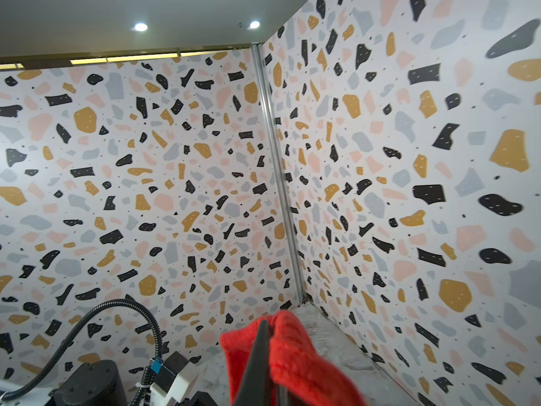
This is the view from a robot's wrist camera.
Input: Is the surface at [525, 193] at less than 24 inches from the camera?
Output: Yes.
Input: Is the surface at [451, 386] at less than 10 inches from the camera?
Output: No.
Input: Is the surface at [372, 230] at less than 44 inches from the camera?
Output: Yes.
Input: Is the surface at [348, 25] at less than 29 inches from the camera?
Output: Yes.
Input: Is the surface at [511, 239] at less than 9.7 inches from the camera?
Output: No.
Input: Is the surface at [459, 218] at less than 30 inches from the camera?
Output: Yes.
